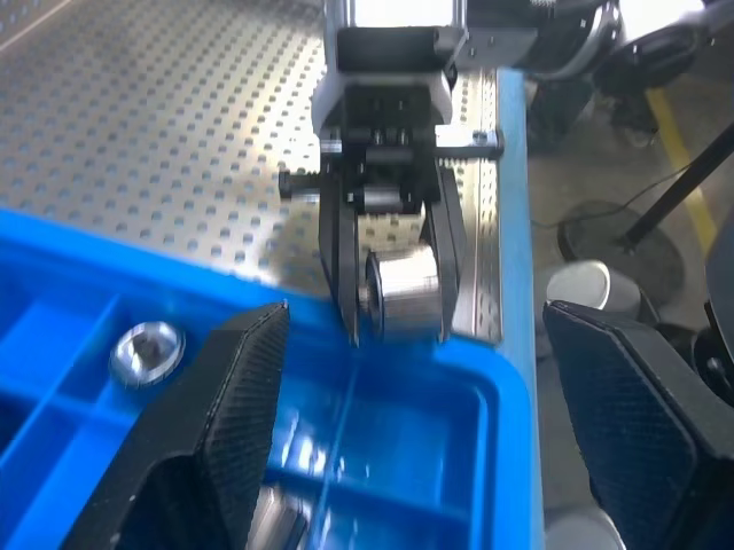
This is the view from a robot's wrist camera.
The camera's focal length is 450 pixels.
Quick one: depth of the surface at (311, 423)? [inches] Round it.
The camera is 8 inches from the surface at (311, 423).
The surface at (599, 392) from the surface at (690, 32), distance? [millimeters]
Straight line: 290 millimeters.
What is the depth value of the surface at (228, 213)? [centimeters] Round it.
30 centimeters or so.
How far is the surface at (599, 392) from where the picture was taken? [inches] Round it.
Maybe 3 inches.
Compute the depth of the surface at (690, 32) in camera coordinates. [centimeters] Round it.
The surface at (690, 32) sits about 26 centimeters away.
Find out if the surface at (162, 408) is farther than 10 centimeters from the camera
no
